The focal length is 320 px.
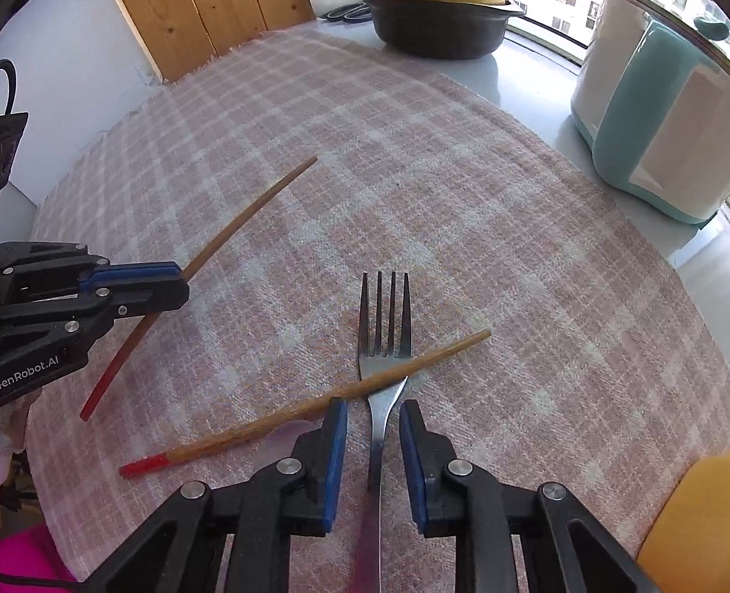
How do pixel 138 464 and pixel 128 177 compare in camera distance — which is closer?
pixel 138 464

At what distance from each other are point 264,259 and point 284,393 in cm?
7.7

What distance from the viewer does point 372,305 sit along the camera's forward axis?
15.4 centimetres

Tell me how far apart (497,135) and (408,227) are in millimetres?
115

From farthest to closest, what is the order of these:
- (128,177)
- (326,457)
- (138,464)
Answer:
(128,177) > (138,464) > (326,457)

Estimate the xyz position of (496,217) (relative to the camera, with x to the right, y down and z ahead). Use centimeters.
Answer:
(7.5, -4.6, 16.6)

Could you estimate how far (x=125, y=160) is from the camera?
0.866 ft

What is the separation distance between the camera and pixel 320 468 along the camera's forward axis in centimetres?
7.5

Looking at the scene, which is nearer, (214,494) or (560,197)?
(214,494)

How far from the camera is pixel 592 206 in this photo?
0.541ft

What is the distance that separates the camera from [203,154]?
0.229 meters

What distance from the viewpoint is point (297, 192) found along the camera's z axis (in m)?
0.191

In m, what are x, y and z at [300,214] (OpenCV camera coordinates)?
(-0.039, -0.050, 0.183)

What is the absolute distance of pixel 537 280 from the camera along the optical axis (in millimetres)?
149

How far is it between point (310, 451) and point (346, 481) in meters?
0.054

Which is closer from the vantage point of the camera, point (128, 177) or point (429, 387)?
point (429, 387)

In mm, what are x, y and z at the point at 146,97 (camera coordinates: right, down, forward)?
(-349, -333, 341)

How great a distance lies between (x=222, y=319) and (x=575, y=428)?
0.192 metres

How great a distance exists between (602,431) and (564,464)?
0.027 metres

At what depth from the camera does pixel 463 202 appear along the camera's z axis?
174 mm

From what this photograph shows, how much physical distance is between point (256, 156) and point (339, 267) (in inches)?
4.94

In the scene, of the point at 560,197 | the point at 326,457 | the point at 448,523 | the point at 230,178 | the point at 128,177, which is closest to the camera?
the point at 448,523

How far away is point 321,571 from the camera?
0.103 meters
